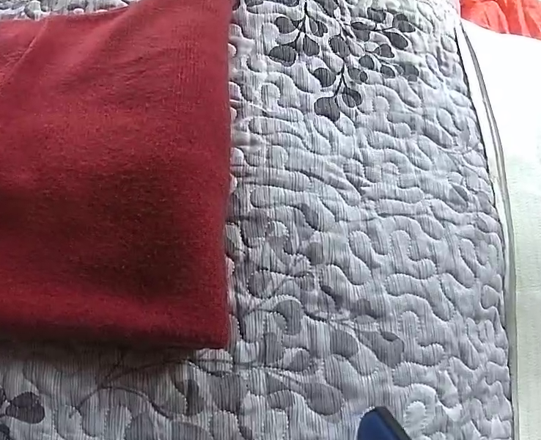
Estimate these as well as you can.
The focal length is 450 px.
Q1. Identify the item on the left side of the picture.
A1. It is a folded piece of soft, dark red fabric.

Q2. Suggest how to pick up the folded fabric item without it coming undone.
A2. Support it from underneath, keeping it level.

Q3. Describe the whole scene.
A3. A folded red cloth item lies on a grey quilted cover printed with darker leafy sprigs. White fabric runs along the right side, with a bit of bright orange-red material in the top right corner. A dark blue tip pokes in at the bottom edge, probably part of the gripper.

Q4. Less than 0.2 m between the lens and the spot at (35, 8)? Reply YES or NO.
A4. NO

